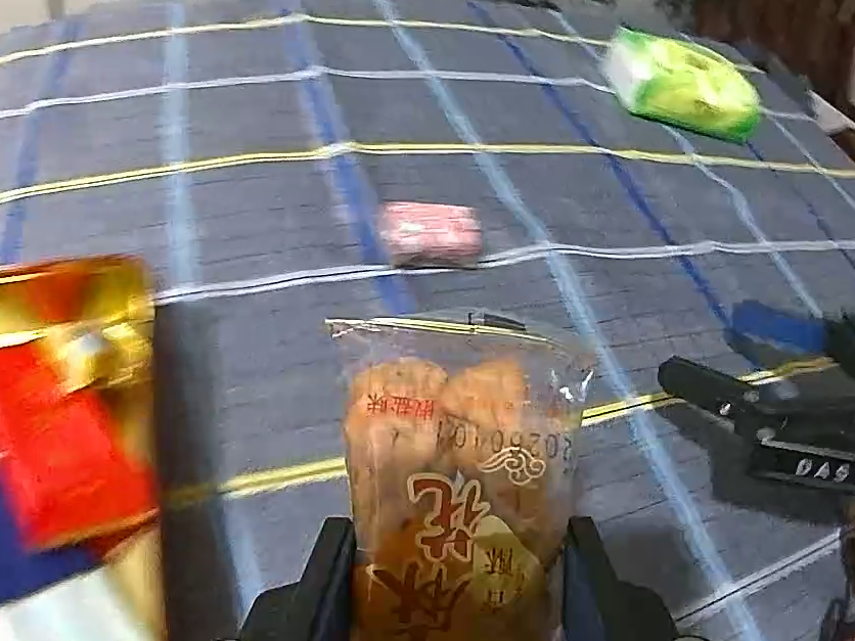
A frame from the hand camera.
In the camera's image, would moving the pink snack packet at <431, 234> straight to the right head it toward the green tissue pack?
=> Yes.
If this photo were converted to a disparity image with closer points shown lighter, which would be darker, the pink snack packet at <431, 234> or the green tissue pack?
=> The green tissue pack.
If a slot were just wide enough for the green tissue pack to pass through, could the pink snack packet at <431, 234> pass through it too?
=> Yes.
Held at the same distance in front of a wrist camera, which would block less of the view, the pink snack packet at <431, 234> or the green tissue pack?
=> The pink snack packet.
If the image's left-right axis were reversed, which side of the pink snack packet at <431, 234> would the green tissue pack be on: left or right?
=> Left.
